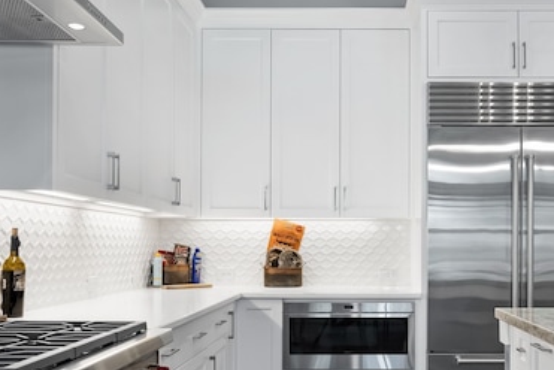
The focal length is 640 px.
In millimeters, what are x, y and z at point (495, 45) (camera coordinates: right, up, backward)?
(1236, 792, -3572)

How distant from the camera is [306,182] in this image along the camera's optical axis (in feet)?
12.9

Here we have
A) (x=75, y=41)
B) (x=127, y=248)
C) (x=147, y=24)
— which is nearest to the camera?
(x=75, y=41)

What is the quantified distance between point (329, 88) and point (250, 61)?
0.52m

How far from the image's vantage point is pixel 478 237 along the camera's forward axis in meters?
3.45

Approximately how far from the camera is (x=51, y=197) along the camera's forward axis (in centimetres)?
254

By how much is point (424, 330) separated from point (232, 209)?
1.39 metres

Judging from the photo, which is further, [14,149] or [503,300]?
[503,300]

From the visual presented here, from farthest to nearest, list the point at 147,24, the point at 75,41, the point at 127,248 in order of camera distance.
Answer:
the point at 127,248 > the point at 147,24 > the point at 75,41

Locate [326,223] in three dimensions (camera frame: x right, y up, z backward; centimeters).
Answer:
(33, -25, -418)

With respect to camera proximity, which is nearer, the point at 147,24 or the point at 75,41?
the point at 75,41

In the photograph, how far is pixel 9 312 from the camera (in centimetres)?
228

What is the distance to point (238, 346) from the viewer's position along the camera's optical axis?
3531 millimetres

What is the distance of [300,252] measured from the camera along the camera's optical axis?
165 inches

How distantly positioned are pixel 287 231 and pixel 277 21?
1300 millimetres

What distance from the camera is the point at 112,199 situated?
8.60 ft

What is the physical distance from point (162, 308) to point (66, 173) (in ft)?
2.56

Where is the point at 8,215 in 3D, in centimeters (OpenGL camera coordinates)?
(-99, -12, -249)

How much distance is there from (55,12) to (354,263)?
2.76 m

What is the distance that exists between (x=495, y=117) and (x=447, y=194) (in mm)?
517

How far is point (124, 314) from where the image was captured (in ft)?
8.07

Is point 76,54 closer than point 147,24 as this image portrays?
Yes

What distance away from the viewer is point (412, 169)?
12.5 feet
